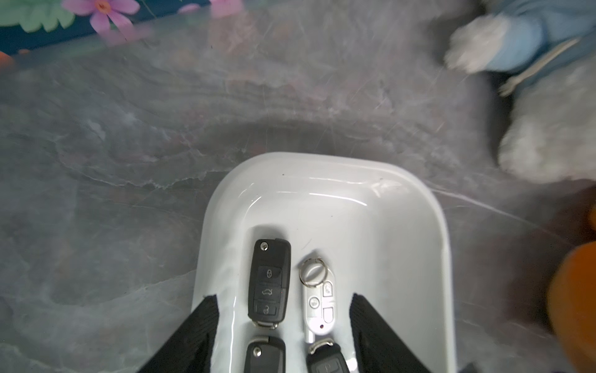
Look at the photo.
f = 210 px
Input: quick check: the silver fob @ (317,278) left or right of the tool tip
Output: Right.
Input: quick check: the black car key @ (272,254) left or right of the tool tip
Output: Left.
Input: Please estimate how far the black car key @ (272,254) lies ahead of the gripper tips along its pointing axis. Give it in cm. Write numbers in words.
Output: Seven centimetres.
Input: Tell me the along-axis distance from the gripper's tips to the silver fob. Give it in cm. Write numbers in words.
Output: Six centimetres.
